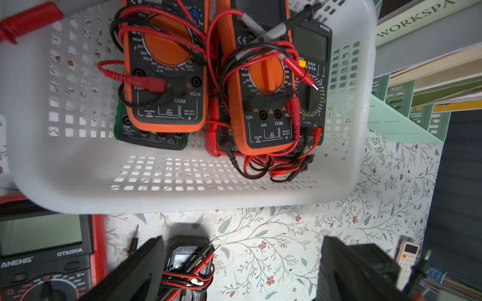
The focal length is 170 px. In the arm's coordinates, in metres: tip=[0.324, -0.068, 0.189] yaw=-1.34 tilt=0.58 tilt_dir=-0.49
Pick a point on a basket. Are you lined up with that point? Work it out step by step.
Basket: at (182, 201)
Going straight down, the gripper lands at: (211, 204)
Gap right in the image ≈ -0.025 m
Gap up in the image ≈ 0.006 m
Image right, in the arm's axes = (cos(yaw), sin(yaw)) = (cos(-1.34), sin(-1.34)) = (0.229, -0.973)
Image up, in the arm's axes = (-sin(yaw), cos(yaw)) = (0.973, 0.229)
Move = gap right × image right + gap up × image up = -0.025 × (0.229, -0.973) + 0.006 × (0.973, 0.229) = (0.000, 0.026) m
Goal = tip + move = (0.324, -0.068) + (0.000, 0.026) = (0.324, -0.042) m
Distance to move = √(0.000² + 0.026²) = 0.026 m
Lined up (within 0.02 m)? 0.026 ≥ 0.02, so no
